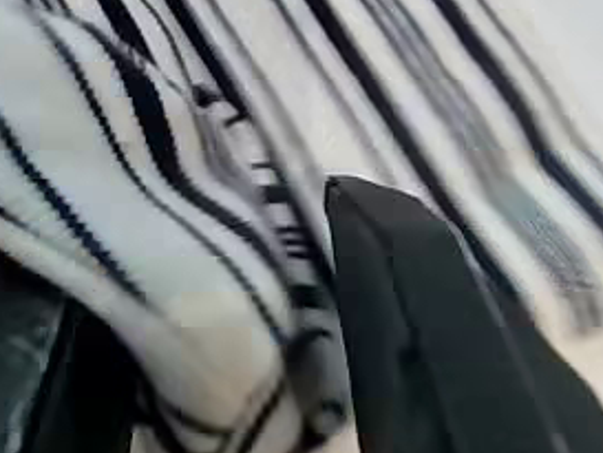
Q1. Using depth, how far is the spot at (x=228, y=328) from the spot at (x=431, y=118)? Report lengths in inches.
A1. about 2.7 in

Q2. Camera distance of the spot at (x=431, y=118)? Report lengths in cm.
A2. about 12.3 cm

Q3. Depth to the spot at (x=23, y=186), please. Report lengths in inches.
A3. about 2.5 in

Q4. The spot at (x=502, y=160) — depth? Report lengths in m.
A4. about 0.122 m

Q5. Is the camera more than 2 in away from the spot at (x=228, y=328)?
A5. yep

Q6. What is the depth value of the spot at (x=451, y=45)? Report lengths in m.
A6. about 0.126 m

